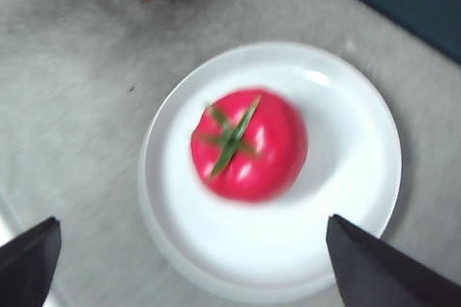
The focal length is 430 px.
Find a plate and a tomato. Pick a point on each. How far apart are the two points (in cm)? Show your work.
Plate: pixel (253, 254), depth ≈ 30.5 cm
Tomato: pixel (248, 139), depth ≈ 27.7 cm
Difference in the image plane ≈ 8.2 cm
Depth difference = 30.5 - 27.7 = 2.8 cm
Straight-line distance = sqrt(difference in the image plane^2 + depth difference^2) = sqrt(8.2^2 + 2.8^2) = 8.7 cm
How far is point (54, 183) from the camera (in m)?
0.381
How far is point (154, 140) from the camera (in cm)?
34.8
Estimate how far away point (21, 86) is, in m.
0.435
